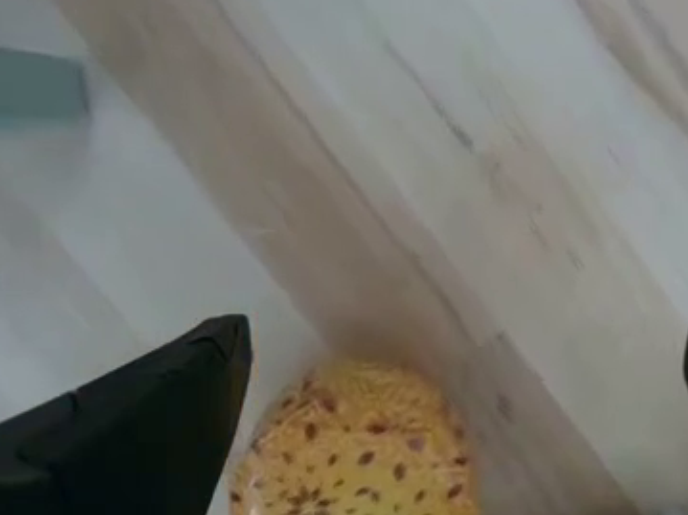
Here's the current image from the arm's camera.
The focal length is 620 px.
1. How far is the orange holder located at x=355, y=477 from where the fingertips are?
0.062 metres
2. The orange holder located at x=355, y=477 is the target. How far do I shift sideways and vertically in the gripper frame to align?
left: 0.024 metres / down: 0.051 metres
